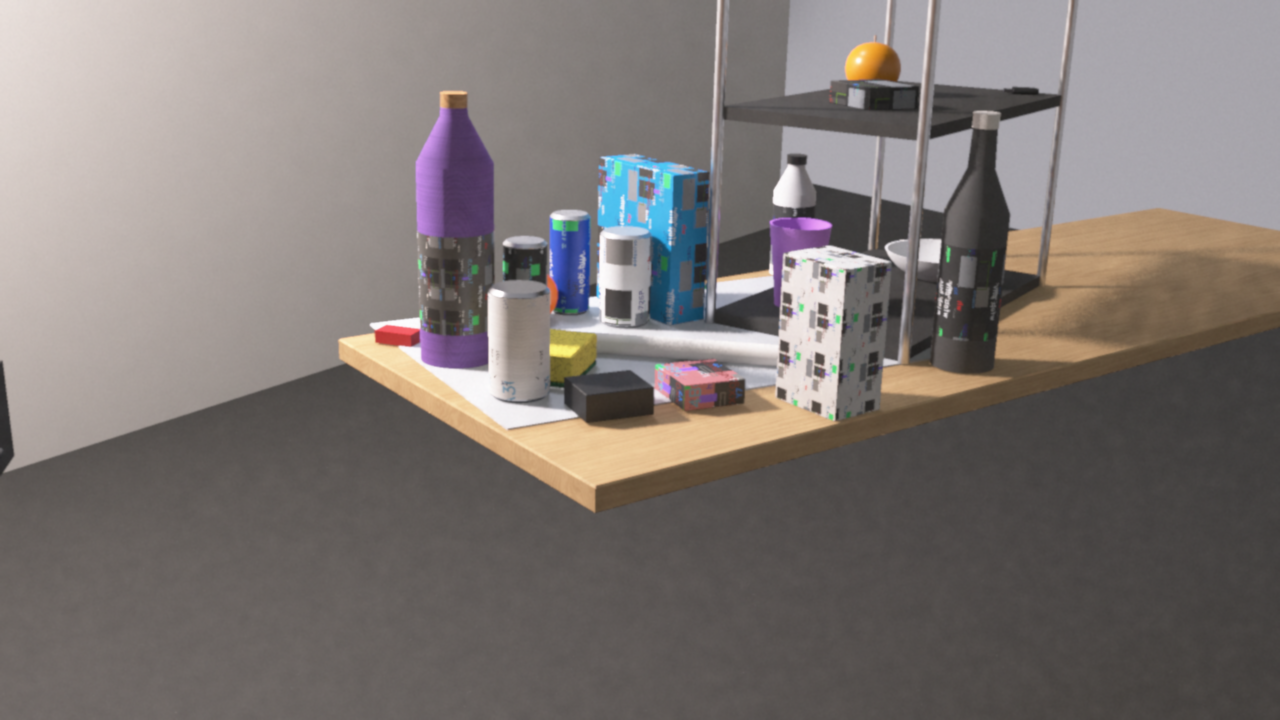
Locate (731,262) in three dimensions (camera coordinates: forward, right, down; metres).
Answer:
(5.975, 0.408, -0.435)

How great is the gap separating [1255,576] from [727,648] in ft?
4.255

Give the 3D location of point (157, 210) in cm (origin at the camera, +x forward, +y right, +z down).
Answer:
(372.2, -134.0, -41.5)

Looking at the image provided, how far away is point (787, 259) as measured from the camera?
1.435m

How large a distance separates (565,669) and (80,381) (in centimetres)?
178.3

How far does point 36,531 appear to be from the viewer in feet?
10.338

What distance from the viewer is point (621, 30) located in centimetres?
537.3

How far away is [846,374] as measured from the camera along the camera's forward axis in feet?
4.627

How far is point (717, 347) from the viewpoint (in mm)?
1588

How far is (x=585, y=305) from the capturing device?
178.7 cm

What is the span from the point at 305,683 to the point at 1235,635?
1905 mm

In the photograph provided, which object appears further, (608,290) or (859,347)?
(608,290)

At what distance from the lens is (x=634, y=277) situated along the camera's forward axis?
5.609 ft

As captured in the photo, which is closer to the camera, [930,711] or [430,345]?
[430,345]

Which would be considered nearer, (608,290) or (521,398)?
(521,398)

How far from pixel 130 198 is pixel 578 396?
8.683ft

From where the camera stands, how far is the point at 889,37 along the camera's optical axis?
2046 mm
